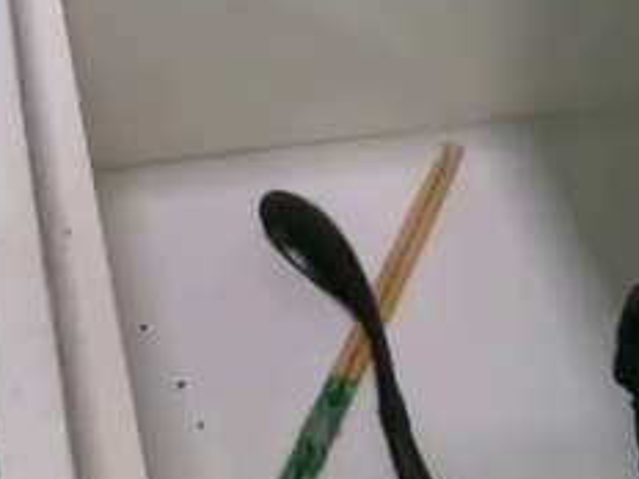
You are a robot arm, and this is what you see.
For this image, determine the depth of the open white drawer seen at (67, 251).
(1) 540 millimetres
(2) 284 millimetres
2
Which has the larger distance to the camera, point (158, 389) or point (20, 287)?
(1) point (20, 287)
(2) point (158, 389)
2
What is the depth value of point (304, 152)?
(1) 748 millimetres
(2) 494 millimetres
2
Distance from camera to point (588, 172): does it exceed 1000 millimetres?
(1) Yes
(2) No
2
